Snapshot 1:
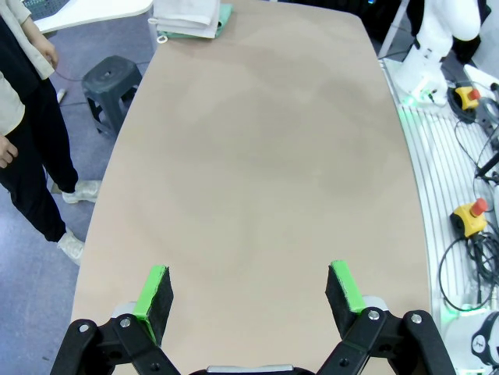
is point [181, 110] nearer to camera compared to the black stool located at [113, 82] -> yes
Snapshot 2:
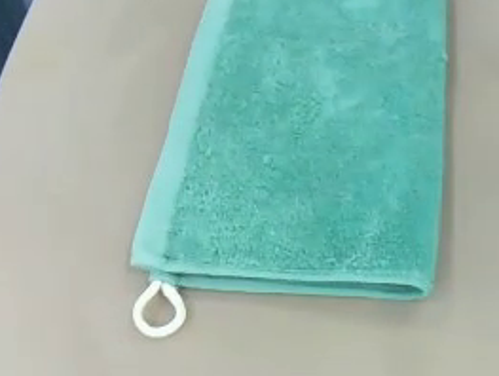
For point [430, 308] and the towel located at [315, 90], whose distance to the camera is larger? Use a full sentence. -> Of the two, point [430, 308] and the towel located at [315, 90], the farther is the towel located at [315, 90].
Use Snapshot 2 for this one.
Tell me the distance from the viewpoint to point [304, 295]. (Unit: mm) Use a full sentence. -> The distance from the camera to point [304, 295] comes out to 378 millimeters.
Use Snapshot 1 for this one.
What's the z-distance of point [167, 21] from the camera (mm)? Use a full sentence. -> Along the camera's viewing axis, point [167, 21] is 614 millimeters out.
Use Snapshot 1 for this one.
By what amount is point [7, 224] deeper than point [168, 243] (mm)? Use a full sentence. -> With point [168, 243] set to zero depth, point [7, 224] sits at 874 millimeters.
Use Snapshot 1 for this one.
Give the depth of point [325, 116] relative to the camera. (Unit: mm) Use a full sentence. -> The camera sees point [325, 116] at a depth of 557 millimeters.
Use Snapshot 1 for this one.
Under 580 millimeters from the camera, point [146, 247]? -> yes
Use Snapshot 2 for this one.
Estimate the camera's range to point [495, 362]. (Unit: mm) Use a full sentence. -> In camera coordinates, point [495, 362] has a depth of 345 millimeters.
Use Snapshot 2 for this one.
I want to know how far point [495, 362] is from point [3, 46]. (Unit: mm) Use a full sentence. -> Between point [495, 362] and point [3, 46], the distance is 1362 millimeters.
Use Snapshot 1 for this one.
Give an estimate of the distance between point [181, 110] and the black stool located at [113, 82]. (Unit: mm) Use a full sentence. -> The straight-line distance between point [181, 110] and the black stool located at [113, 82] is 946 millimeters.
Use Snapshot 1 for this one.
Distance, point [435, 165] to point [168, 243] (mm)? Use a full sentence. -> The 3D distance between point [435, 165] and point [168, 243] comes to 731 millimeters.
